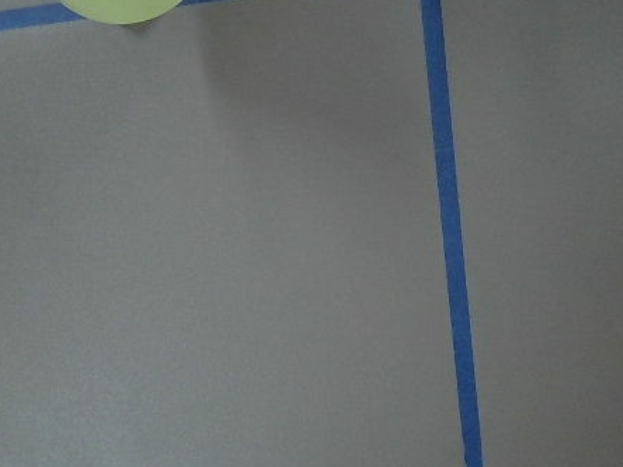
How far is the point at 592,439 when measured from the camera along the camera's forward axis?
349mm

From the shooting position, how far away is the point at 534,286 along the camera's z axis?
0.341 m

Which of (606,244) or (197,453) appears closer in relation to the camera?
(606,244)

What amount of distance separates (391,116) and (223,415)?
183 mm

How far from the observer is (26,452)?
0.367 meters

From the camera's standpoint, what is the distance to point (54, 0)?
0.337 metres

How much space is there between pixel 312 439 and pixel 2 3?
11.06 inches

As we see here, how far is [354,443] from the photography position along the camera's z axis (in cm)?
35.6

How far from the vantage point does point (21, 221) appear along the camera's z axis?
35.2cm

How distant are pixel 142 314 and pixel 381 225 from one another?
0.137 metres

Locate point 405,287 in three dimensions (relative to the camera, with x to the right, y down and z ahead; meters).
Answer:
(0.049, 0.029, 0.345)

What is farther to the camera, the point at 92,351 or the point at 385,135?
the point at 92,351

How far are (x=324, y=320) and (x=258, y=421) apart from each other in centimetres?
6.7

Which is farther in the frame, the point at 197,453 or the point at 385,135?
the point at 197,453

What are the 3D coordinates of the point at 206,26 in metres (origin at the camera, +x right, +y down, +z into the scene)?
(-0.054, -0.105, 0.335)

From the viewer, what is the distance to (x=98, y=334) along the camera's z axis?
35.7 centimetres

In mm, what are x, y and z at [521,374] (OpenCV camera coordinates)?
(111, 74, 347)

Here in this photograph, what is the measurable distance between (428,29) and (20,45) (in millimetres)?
209

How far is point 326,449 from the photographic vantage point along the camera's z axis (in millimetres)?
357

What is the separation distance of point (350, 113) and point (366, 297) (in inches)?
3.78

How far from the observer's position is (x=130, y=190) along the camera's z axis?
13.65 inches
